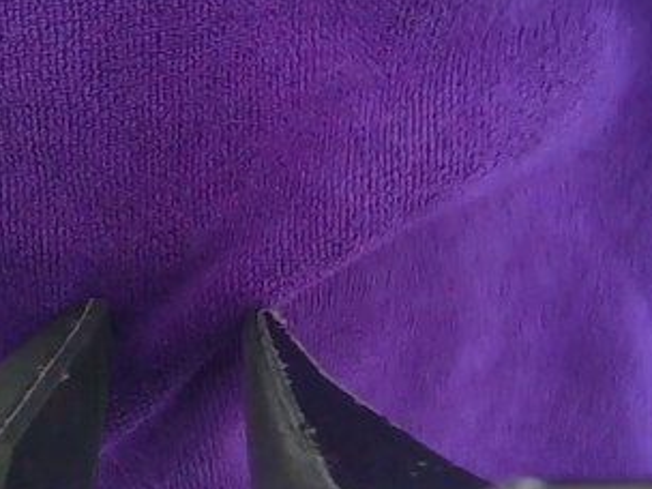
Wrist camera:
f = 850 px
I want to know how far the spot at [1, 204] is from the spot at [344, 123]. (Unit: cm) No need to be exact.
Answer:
distance from the spot at [1, 204] to the spot at [344, 123] is roughly 6 centimeters
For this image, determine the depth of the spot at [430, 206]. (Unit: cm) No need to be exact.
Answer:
The estimated depth of the spot at [430, 206] from the camera is 15 centimeters.
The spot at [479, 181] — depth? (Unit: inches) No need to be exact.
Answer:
The range from the camera to the spot at [479, 181] is 6 inches.
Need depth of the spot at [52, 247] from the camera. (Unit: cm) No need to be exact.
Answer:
From the viewpoint of this photo, the spot at [52, 247] is 13 centimeters away.
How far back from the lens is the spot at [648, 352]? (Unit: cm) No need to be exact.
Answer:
Measured from the camera, the spot at [648, 352] is 19 centimeters away.
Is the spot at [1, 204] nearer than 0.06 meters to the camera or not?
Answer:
no
